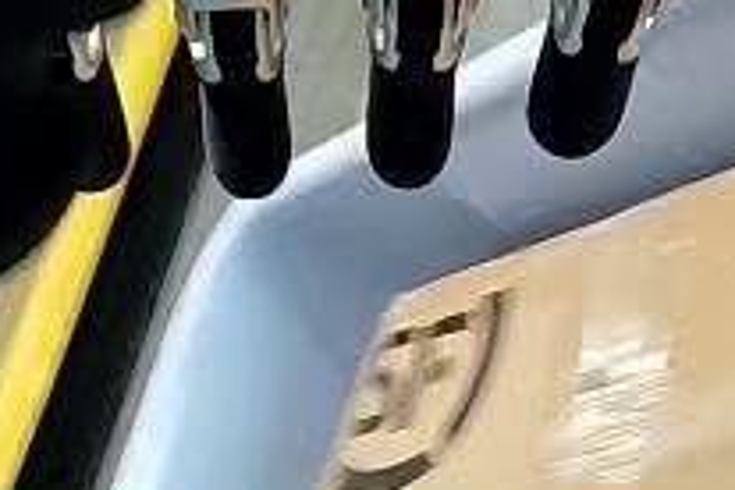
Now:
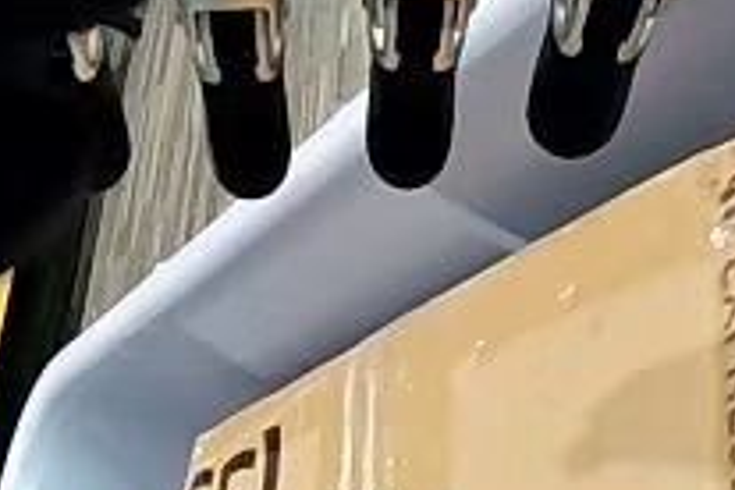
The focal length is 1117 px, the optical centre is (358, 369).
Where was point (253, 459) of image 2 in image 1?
[467, 324]
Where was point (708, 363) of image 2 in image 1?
out of view
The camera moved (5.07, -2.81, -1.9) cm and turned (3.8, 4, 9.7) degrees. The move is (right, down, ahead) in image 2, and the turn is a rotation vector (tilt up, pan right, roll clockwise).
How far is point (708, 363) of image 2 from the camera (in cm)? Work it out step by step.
Match in image 1: out of view, so can't triangulate
Depth by eye ≈ 24.7 cm
